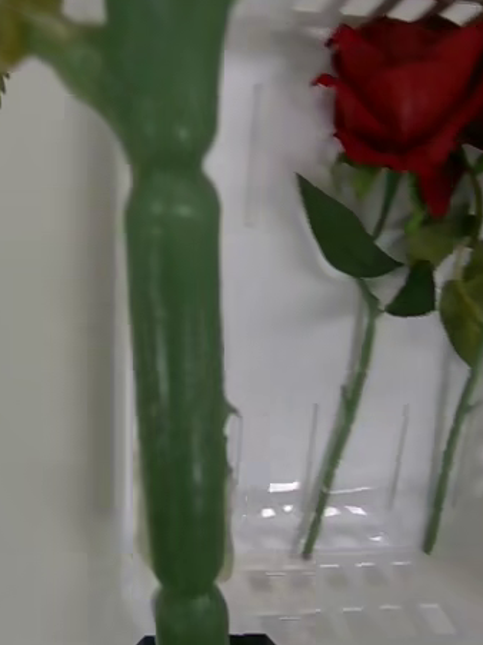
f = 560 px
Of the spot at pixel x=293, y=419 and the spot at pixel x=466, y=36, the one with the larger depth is the spot at pixel x=293, y=419.
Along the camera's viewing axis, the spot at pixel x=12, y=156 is 0.296 meters out.
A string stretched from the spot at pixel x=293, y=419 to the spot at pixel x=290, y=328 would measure 0.059 meters.
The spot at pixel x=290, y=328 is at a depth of 0.339 meters.
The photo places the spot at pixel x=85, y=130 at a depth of 0.301 meters.
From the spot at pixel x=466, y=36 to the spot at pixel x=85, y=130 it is 0.187 meters.
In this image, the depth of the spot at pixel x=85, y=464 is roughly 0.336 meters.
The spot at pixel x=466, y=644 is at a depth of 0.315 meters.
